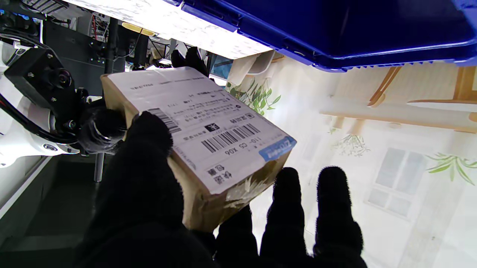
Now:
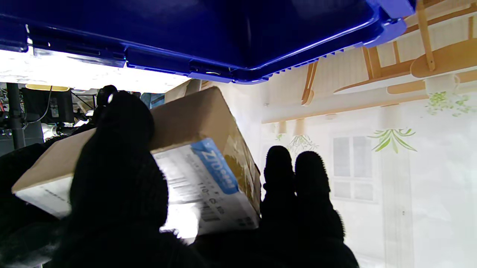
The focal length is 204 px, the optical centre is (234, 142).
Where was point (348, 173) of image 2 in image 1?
[391, 184]
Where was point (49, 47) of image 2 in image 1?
[193, 5]
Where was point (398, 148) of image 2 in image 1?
[454, 176]
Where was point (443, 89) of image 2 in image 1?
out of view
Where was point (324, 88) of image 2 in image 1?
[398, 95]
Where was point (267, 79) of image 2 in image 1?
[345, 70]
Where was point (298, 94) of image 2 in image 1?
[368, 94]
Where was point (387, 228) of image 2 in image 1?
[409, 246]
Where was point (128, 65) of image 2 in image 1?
[238, 31]
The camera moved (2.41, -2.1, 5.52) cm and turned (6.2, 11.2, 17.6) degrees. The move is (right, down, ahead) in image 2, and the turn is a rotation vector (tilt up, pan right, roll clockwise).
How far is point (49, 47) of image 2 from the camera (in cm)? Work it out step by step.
Same point in image 1: (193, 5)
Lens distortion: small
Without the rotation = (193, 5) rotated by (-6.2, -11.2, -17.6) degrees = (116, 50)
Parallax in x = 116 − 49 = 67 px
Pixels from centre = 116 − 234 = -118 px
Depth = (focal length × move right − pixels from centre × move ahead) ÷ parallax = (204 × 2.41 − (-118) × 5.52) ÷ 67 = (491.64 − (-651.36)) ÷ 67 = 1143 ÷ 67 = 17.1 cm
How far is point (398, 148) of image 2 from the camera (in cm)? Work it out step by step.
Same point in image 1: (454, 176)
Lens distortion: too large to triangulate
Depth ≈ 42.1 cm
